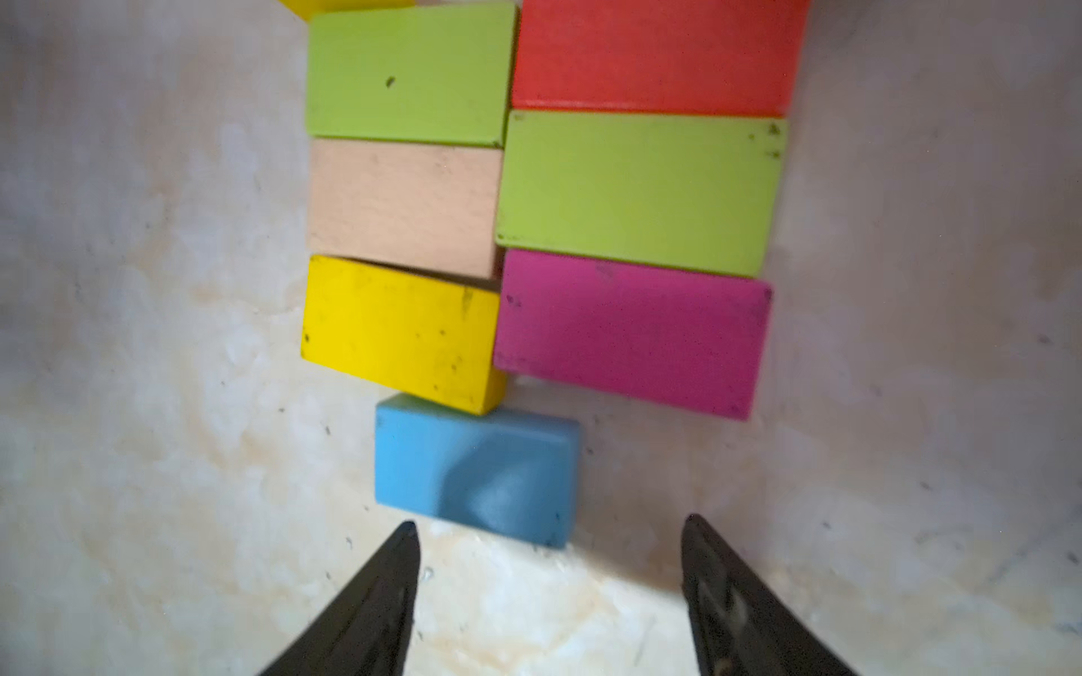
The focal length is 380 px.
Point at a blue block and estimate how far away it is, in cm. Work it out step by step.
Position in the image: (476, 467)
Endpoints: (465, 525), (483, 415)
Size in pixels = sqrt((483 - 465)^2 + (525 - 415)^2) = 111 px
Physical size: about 2.9 cm
Depth = focal length * physical size / size in pixels = 380 * 2.9 / 111 = 9.9 cm
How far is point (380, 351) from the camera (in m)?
0.106
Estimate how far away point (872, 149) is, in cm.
8.4
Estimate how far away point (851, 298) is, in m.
0.088
